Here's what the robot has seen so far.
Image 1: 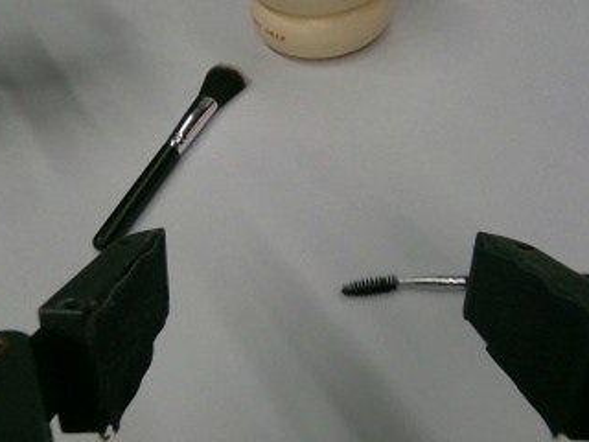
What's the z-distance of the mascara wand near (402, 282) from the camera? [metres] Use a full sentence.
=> The range from the camera to the mascara wand near (402, 282) is 0.193 metres.
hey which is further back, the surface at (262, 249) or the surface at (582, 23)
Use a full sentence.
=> Of the surface at (262, 249) and the surface at (582, 23), the more distant from the viewpoint is the surface at (582, 23).
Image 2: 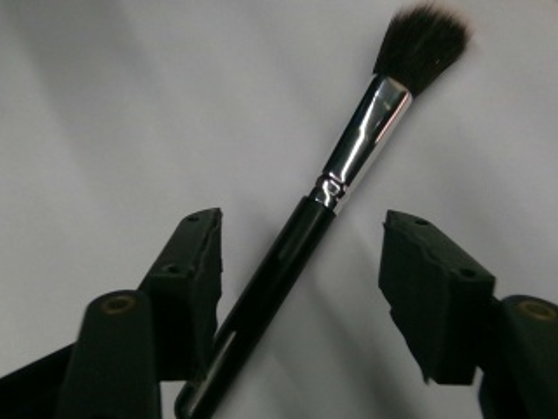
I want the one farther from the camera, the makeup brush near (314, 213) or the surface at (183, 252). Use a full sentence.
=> Given the makeup brush near (314, 213) and the surface at (183, 252), the farther one from the lens is the makeup brush near (314, 213).
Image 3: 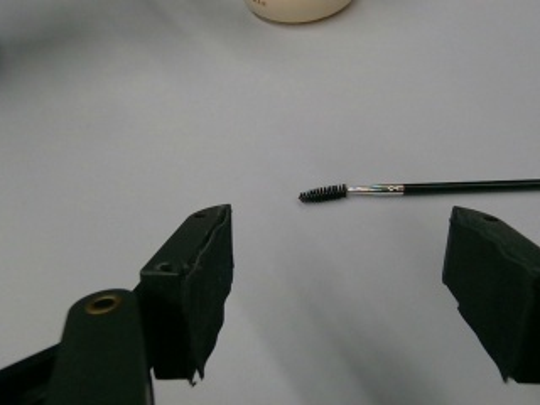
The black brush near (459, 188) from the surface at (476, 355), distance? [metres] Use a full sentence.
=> The real-world distance between the black brush near (459, 188) and the surface at (476, 355) is approximately 0.084 metres.
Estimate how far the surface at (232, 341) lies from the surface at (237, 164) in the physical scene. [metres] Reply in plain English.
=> Straight-line distance, the surface at (237, 164) to the surface at (232, 341): 0.104 metres.
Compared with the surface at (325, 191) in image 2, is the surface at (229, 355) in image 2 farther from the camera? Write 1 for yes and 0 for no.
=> 0
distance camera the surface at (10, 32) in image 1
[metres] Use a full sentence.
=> The surface at (10, 32) in image 1 appears at a camera distance of 0.350 metres.
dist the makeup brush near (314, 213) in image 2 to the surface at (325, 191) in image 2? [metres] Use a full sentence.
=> The estimated distance from the surface at (325, 191) in image 2 to the makeup brush near (314, 213) in image 2 is 0.008 metres.
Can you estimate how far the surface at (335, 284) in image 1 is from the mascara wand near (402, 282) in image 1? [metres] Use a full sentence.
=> The actual distance between the mascara wand near (402, 282) in image 1 and the surface at (335, 284) in image 1 is close to 0.031 metres.
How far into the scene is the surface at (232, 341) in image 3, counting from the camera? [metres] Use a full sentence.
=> The camera is separated from the surface at (232, 341) in image 3 by 0.167 metres.
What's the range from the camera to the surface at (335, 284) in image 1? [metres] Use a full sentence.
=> Measured from the camera, the surface at (335, 284) in image 1 is 0.196 metres away.
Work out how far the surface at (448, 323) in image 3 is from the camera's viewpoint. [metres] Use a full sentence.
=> The distance between the lens and the surface at (448, 323) in image 3 is 0.153 metres.
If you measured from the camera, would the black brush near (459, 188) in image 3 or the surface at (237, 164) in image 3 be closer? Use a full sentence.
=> Between the black brush near (459, 188) in image 3 and the surface at (237, 164) in image 3, the one closer to the camera is the black brush near (459, 188) in image 3.
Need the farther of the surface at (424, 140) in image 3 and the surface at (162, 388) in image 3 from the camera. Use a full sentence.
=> Of the surface at (424, 140) in image 3 and the surface at (162, 388) in image 3, the one farther from the camera is the surface at (424, 140) in image 3.
